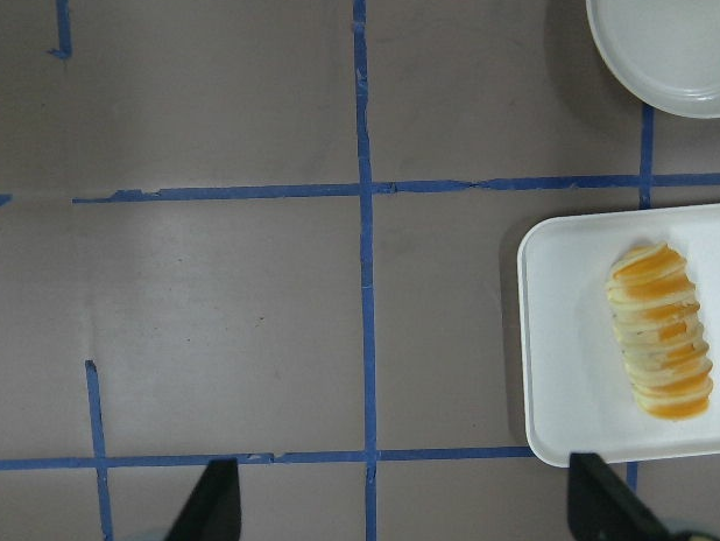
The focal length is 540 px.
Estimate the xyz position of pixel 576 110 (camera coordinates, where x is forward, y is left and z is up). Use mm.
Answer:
(445, -177, 132)

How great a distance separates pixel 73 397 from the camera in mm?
471

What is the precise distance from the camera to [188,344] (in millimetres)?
467

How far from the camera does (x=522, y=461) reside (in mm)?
485

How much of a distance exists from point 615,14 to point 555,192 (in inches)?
5.69

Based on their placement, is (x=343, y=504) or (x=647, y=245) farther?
(x=343, y=504)

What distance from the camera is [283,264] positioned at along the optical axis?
1.508 ft

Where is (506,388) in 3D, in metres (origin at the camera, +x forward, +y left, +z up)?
(0.477, -0.129, -0.104)

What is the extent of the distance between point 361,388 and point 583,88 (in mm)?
313

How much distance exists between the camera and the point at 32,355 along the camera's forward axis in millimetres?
466

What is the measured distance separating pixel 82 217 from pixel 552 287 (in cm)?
40.1

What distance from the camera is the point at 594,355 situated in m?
0.471

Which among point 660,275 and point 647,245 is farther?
point 647,245

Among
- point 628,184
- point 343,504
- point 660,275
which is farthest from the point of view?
point 343,504

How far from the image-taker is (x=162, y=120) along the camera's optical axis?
17.42 inches

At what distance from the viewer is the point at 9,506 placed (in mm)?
484

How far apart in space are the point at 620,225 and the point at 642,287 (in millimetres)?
59

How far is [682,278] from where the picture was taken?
0.431 metres

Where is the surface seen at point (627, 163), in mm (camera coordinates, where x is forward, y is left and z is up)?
(451, -223, 89)

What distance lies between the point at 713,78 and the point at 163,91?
1.460 ft

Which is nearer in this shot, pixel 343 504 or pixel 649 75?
pixel 649 75

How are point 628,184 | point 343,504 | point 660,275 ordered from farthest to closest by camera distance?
point 343,504
point 628,184
point 660,275

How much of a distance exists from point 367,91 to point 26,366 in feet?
1.231
